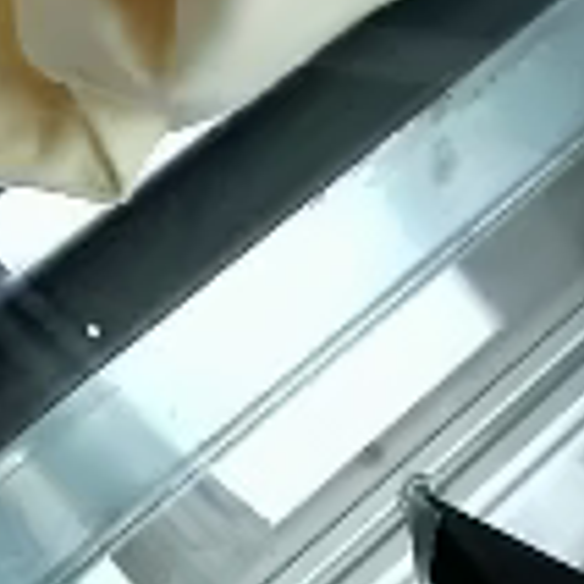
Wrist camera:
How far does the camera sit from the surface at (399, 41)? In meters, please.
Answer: 0.276
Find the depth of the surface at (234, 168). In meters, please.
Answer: 0.263
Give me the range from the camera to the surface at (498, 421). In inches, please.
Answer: 13.2
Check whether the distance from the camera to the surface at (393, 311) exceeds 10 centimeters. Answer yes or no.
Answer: yes
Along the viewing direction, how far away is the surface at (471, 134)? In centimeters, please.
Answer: 28.6
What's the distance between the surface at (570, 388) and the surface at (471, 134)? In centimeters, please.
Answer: 8.5
